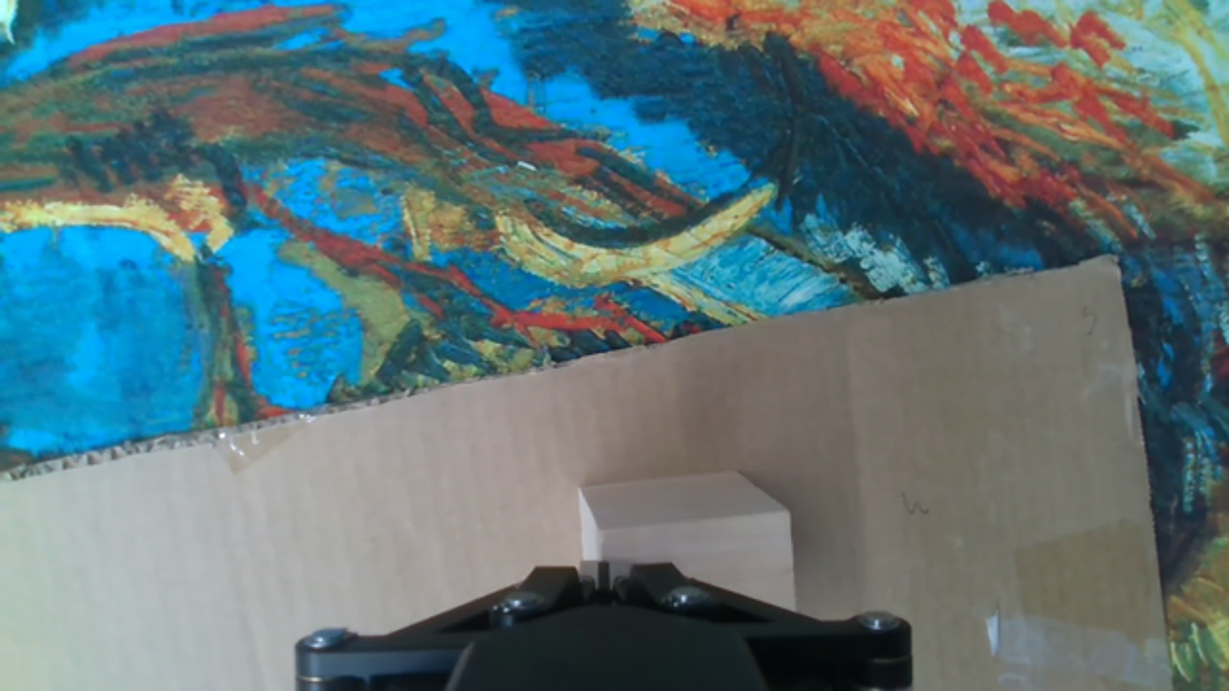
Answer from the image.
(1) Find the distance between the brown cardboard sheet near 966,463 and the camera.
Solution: roughly 336 millimetres
